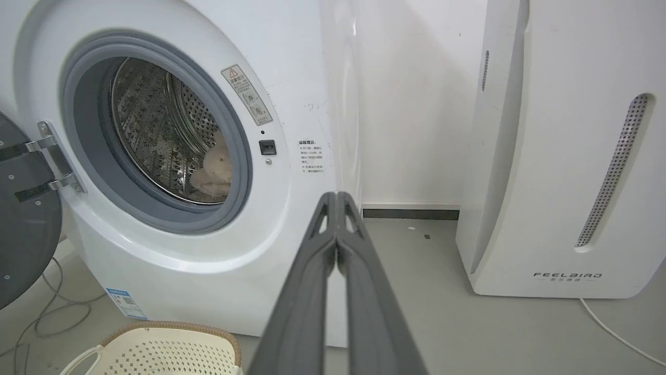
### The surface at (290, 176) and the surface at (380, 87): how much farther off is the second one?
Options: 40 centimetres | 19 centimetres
40 centimetres

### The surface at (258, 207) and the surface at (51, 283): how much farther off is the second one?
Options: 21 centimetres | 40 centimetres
40 centimetres

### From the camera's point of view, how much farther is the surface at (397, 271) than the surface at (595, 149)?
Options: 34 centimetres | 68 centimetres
34 centimetres

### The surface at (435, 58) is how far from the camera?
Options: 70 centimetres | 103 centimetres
70 centimetres

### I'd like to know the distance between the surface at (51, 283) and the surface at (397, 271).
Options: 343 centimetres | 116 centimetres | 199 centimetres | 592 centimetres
116 centimetres

